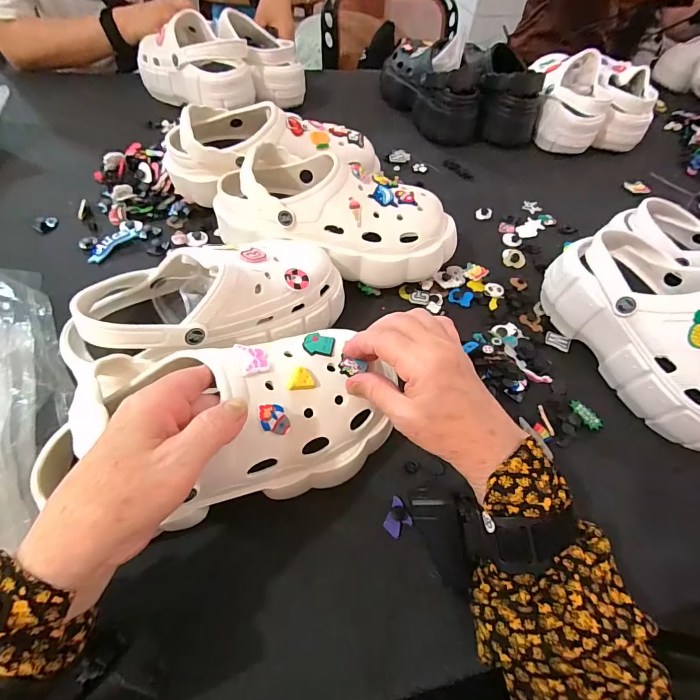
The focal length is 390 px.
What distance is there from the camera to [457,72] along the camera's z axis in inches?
24.80

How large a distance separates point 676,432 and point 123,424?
46.3 centimetres

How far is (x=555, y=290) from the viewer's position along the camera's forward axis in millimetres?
427

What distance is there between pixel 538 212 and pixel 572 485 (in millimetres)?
421

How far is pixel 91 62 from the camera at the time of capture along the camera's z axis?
0.792 m

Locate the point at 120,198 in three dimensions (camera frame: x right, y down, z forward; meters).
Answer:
(-0.302, -0.199, 0.511)

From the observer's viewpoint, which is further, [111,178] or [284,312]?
[111,178]

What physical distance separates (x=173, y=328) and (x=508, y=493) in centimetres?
26.4

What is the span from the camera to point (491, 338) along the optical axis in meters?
0.425

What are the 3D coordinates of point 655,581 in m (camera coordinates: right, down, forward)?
(0.247, 0.187, 0.313)

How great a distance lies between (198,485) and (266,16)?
83.2cm

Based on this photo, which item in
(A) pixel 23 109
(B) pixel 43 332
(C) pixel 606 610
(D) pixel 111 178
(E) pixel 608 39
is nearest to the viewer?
(C) pixel 606 610

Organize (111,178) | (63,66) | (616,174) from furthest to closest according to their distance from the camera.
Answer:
(63,66)
(616,174)
(111,178)

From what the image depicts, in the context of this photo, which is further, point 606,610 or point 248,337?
point 248,337

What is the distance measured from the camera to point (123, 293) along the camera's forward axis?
32.9 centimetres

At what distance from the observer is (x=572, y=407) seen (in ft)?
1.278

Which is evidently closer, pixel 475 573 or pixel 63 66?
pixel 475 573

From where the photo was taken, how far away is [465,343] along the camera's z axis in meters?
0.414

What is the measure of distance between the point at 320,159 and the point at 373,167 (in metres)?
0.104

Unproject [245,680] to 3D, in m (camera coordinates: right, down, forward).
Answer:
(-0.070, 0.221, 0.259)

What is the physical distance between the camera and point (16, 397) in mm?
328

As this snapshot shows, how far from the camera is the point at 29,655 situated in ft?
0.558

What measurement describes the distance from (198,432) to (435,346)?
0.152 m
